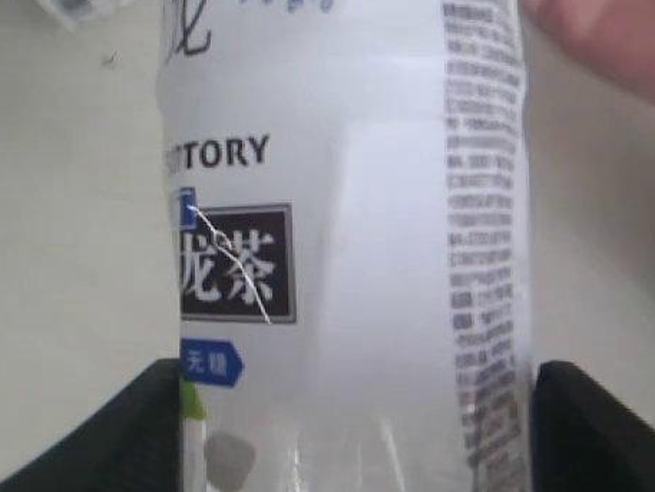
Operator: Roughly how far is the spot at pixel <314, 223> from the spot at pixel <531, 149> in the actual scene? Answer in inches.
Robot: 10.9 inches.
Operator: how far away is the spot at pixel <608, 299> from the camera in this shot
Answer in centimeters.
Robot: 33.3 centimeters.
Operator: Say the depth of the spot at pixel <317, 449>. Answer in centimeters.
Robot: 8.9 centimeters.
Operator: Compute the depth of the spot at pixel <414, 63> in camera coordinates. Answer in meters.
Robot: 0.091 meters.
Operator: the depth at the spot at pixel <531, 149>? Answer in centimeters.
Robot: 34.1 centimeters.
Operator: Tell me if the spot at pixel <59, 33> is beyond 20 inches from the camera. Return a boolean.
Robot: False
